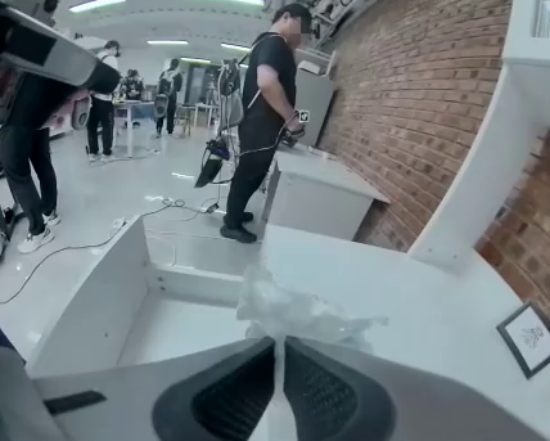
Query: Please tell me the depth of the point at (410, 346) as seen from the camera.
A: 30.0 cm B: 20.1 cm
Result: B
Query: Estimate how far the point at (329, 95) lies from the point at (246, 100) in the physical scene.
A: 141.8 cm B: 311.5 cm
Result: A
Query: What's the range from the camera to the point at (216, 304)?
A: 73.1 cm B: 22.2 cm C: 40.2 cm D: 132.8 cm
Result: C
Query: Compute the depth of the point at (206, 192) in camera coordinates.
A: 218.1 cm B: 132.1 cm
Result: A
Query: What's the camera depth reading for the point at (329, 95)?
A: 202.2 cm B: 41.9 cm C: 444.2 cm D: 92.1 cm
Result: A
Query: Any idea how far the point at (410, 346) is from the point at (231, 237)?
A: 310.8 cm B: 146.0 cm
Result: B
